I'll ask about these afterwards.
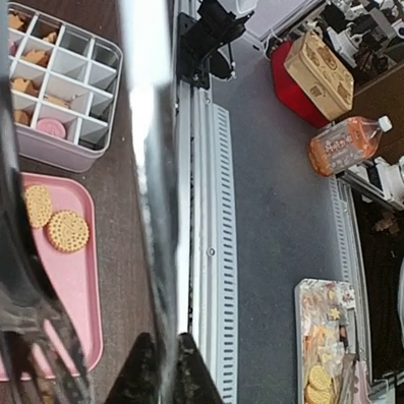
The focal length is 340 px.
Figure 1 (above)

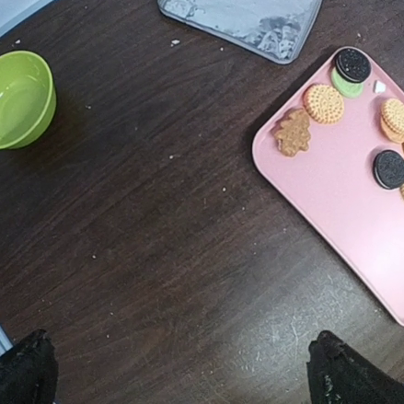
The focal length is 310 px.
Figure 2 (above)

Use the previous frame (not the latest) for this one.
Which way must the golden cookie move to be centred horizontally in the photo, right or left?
Right

